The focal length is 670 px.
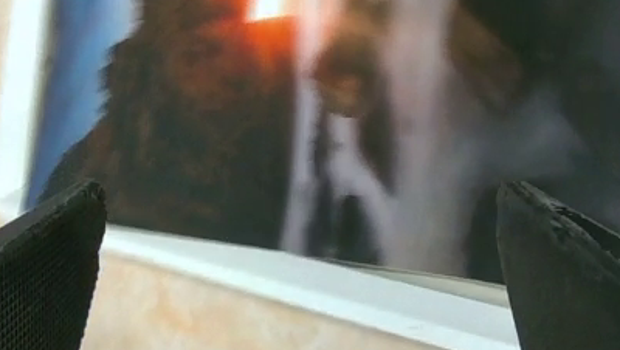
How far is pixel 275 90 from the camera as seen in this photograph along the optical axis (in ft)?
1.336

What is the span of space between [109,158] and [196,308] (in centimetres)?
12.0

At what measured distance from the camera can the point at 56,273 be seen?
12.0cm

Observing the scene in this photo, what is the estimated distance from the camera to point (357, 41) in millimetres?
382

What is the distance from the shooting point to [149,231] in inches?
17.41

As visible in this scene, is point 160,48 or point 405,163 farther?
point 160,48

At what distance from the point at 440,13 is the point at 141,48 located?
0.208 metres

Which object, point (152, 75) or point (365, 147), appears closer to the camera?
point (365, 147)

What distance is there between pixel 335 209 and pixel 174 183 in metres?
0.114

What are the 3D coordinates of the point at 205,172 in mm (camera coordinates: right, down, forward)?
(-67, -2, 428)

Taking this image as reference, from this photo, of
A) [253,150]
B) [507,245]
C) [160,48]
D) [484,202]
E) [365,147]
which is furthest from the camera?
[160,48]

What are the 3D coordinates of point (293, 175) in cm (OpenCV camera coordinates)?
(-1.0, 0.0, 40.3)

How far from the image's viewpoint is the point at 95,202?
0.142 meters

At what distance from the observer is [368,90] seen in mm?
381

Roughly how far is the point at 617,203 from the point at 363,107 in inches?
5.57

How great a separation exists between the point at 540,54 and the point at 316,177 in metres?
0.143

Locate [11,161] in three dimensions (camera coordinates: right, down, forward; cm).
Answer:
(-23.0, -1.0, 51.2)

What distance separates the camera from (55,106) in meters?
0.490

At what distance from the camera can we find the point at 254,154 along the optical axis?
1.361 feet

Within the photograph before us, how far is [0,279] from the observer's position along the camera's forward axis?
0.098 meters

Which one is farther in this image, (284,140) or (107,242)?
(107,242)

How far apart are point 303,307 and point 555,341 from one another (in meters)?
0.300

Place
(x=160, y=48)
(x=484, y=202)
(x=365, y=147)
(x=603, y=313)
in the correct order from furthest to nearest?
(x=160, y=48)
(x=365, y=147)
(x=484, y=202)
(x=603, y=313)
